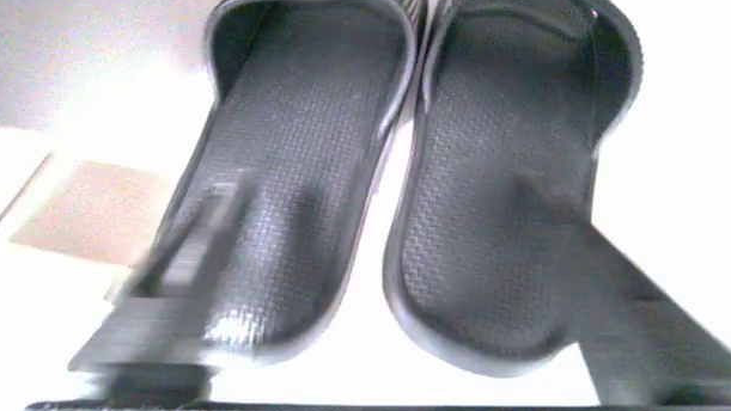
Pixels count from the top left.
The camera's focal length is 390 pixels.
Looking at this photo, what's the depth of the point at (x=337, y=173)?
Approximately 17.8 cm.

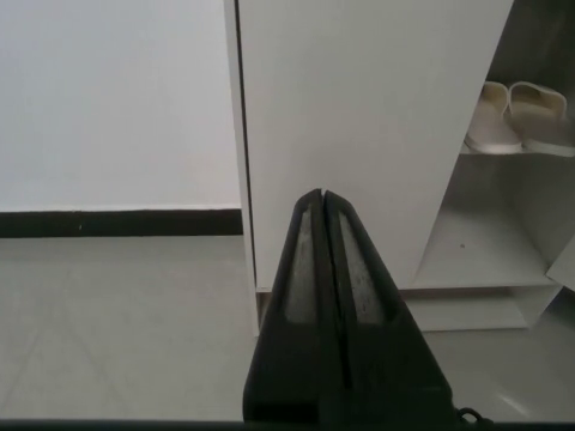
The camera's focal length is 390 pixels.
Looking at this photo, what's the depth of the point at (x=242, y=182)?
Approximately 50.2 cm.

